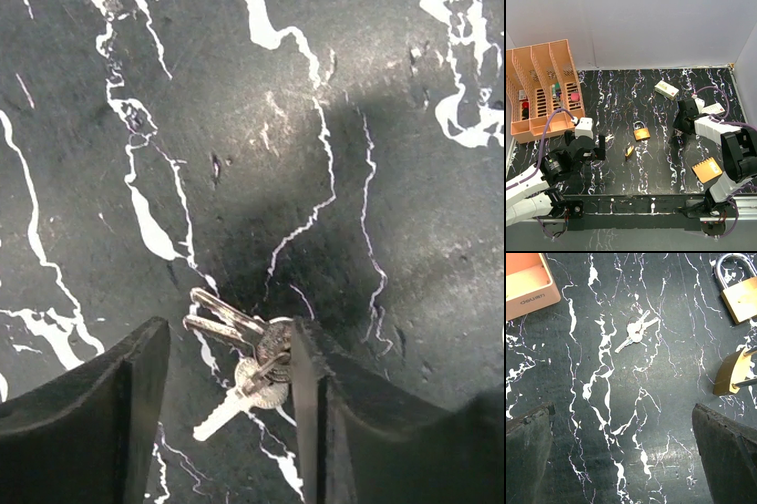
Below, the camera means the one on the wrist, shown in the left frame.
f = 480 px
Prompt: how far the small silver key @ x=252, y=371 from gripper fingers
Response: 0.026 m.

